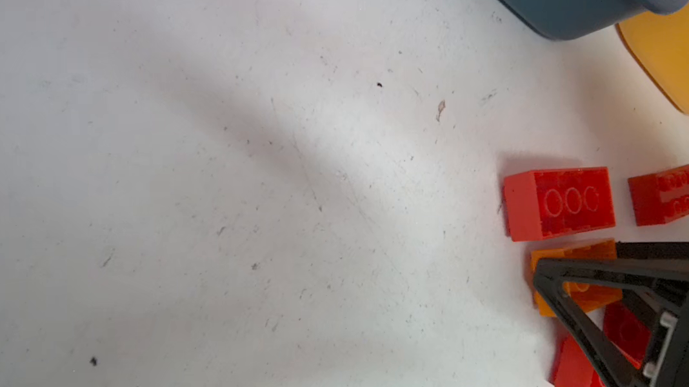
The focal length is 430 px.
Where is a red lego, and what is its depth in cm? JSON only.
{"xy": [559, 202], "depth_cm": 21.9}
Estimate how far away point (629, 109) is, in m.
0.307
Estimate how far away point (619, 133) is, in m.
0.296
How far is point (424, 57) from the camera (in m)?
0.210
